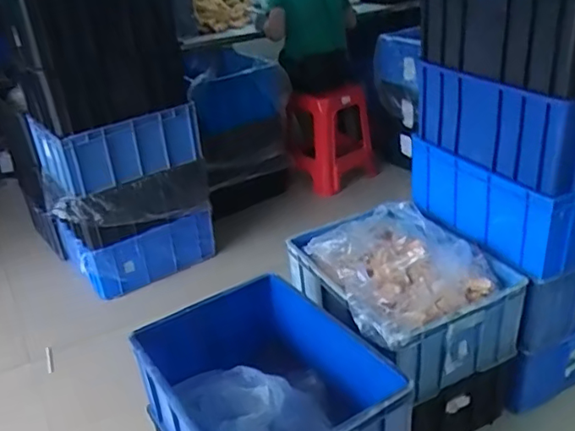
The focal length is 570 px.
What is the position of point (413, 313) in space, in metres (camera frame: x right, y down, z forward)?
(0.296, 0.230, 1.358)

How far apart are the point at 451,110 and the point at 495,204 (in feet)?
0.920

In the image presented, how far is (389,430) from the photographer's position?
1.136 meters

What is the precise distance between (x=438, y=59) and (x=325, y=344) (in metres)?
0.809

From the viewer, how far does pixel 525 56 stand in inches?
50.48

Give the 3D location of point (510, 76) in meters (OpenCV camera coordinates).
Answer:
(0.515, -0.322, 1.334)

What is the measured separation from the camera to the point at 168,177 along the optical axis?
7.389 ft

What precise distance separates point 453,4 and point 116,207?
1329 millimetres

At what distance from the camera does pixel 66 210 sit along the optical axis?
2087 mm

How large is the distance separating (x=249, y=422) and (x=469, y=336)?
57.1 cm

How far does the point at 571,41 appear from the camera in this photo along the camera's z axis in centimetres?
117.9

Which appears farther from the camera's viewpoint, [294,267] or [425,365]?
[294,267]

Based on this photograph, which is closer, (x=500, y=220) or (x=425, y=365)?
(x=425, y=365)

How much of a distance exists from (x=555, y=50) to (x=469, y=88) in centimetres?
29.4

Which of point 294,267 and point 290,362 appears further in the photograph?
point 294,267

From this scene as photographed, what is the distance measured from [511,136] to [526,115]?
7.0 centimetres

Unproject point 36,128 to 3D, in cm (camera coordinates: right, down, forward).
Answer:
(-98.5, -34.0, 224.7)

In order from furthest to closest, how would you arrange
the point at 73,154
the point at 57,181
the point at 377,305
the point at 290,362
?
the point at 57,181
the point at 73,154
the point at 290,362
the point at 377,305

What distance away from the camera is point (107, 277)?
222.9 cm

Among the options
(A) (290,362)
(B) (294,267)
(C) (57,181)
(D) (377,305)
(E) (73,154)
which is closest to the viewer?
(D) (377,305)

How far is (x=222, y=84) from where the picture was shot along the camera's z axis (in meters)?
2.481

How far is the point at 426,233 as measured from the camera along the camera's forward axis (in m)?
1.649

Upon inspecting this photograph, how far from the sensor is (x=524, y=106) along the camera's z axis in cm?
131.7
